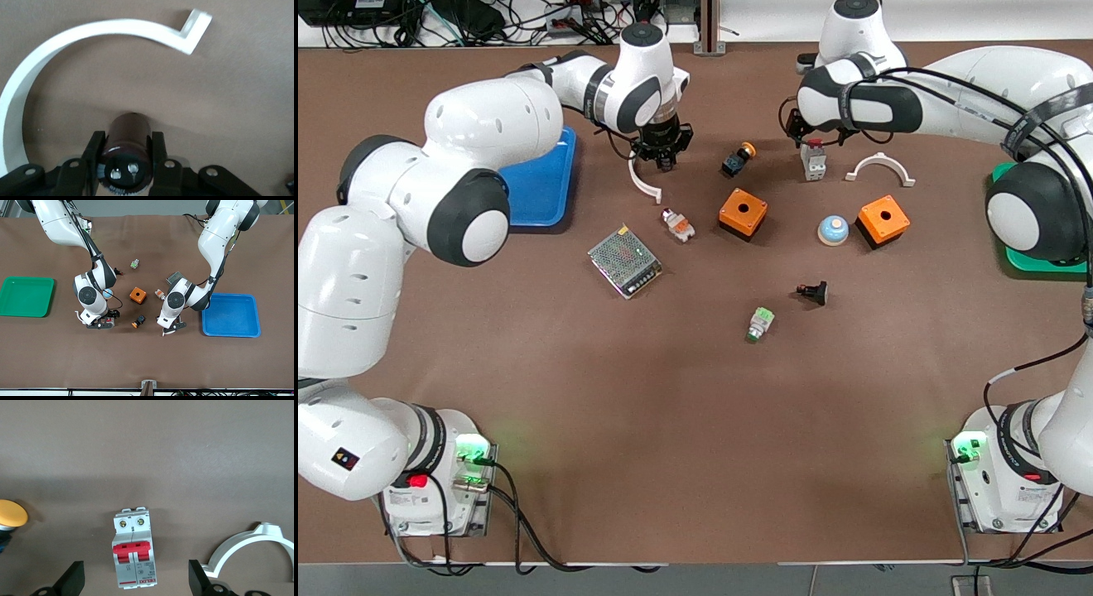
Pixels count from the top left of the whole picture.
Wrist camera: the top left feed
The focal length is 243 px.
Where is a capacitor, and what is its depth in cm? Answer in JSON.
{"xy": [126, 151], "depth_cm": 12.5}
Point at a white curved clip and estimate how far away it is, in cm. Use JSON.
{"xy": [65, 44], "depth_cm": 13.6}
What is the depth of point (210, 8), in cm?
15.7
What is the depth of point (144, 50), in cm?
16.1
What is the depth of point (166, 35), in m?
0.136
